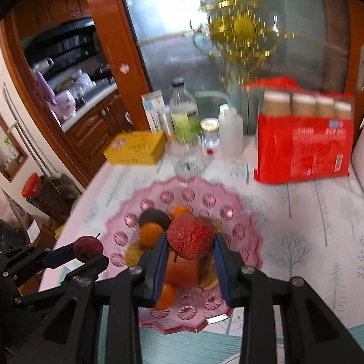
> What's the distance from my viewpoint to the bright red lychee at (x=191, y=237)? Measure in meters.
Around 0.097 meters.
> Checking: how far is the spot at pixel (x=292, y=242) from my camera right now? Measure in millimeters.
Around 266 millimeters.
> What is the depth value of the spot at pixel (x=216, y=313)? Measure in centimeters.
Around 17.5 centimeters.
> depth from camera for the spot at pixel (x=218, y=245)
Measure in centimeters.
Around 9.6 centimeters.
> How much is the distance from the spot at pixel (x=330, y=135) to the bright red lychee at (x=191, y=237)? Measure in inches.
Around 14.9 inches.
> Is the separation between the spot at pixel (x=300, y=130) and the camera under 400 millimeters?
Yep.
